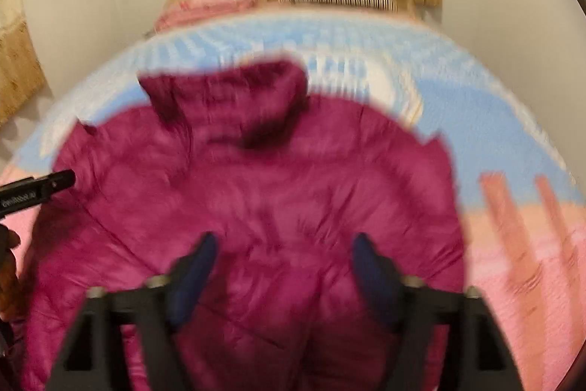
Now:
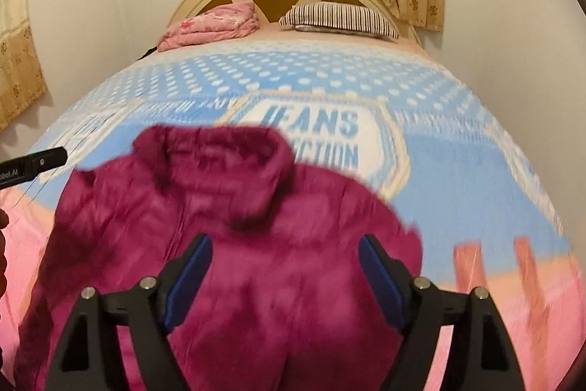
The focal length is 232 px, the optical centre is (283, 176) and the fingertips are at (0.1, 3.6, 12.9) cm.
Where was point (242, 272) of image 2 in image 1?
[257, 188]
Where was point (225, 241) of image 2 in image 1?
[237, 162]
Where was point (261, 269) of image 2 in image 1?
[279, 183]
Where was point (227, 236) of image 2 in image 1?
[240, 156]
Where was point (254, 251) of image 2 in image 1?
[271, 166]
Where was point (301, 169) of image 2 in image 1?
[314, 99]
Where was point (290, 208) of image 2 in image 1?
[307, 126]
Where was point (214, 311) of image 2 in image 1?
[228, 236]
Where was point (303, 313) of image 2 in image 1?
[334, 230]
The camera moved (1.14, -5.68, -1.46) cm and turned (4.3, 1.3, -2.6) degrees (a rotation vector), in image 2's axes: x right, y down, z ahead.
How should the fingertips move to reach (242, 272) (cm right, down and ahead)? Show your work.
Same point in image 1: (257, 188)
Lens distortion: too large to triangulate
Depth by eye ≈ 16.8 cm
Right of the camera ≈ -3.3 cm
Down from the camera ≈ 7.5 cm
Offset = (right, down, depth) − fingertips = (-3.3, 7.5, 16.8) − (0.1, 3.6, 12.9) = (-3.4, 3.9, 3.9) cm
Is that point where the fingertips would close? no
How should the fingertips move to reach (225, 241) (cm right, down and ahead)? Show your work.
Same point in image 1: (237, 162)
Lens distortion: small
Corrected for the turn = (237, 162) rotated by (-4.3, -1.3, 2.6) degrees = (232, 177)
Shift in y = 177 − 241 = -64 px
Pixels from centre = 177 − 176 = 1 px
Depth = (focal length × move down − pixels from centre × move ahead) ÷ shift = (232 × (-5.68) − 1 × (-1.46)) ÷ (-64) = (-1317.76 − (-1.46)) ÷ (-64) = -1316.3 ÷ (-64) = 20.6 cm
Right of the camera ≈ -5.5 cm
Down from the camera ≈ 6.1 cm
Offset = (right, down, depth) − fingertips = (-5.5, 6.1, 20.6) − (0.1, 3.6, 12.9) = (-5.6, 2.5, 7.7) cm
Is that point where the fingertips would close? no
